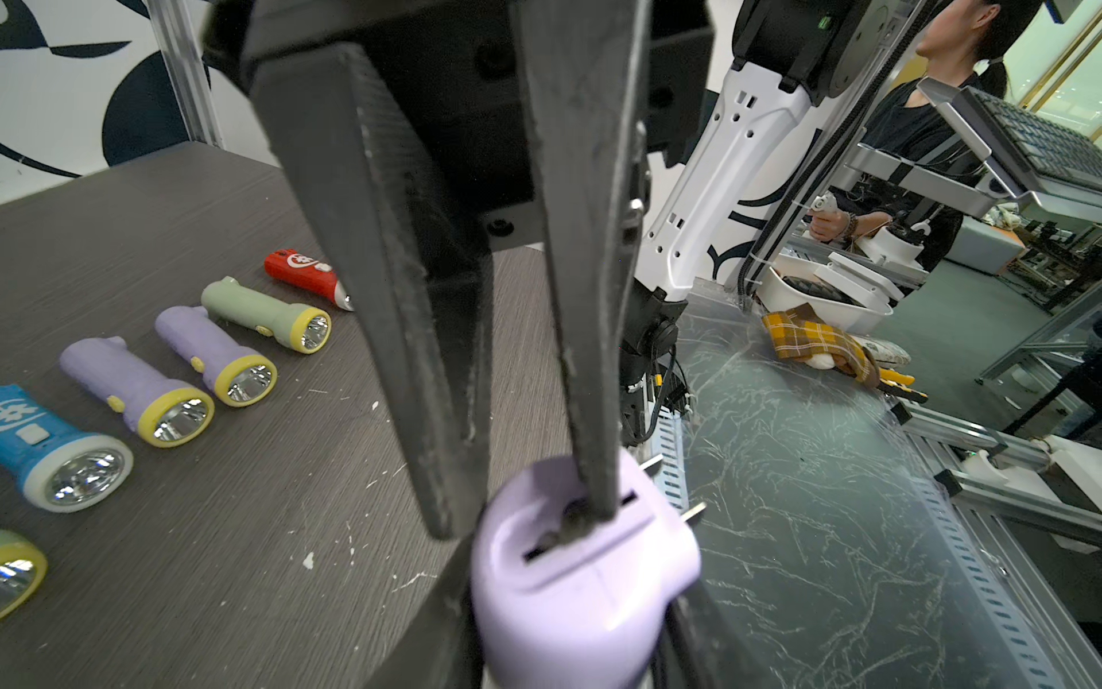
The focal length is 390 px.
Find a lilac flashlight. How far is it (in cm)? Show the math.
Location: (239, 374)
Endpoints: (161, 313), (265, 396)
Apparent size = sqrt((265 - 161)^2 + (396 - 313)^2) = 133 px
Physical size: about 12.4 cm
Distance = focal length * physical size / apparent size = 390 * 12.4 / 133 = 36.4 cm
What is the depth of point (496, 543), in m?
0.066
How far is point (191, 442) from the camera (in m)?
0.323
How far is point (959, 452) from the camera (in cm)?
59.1
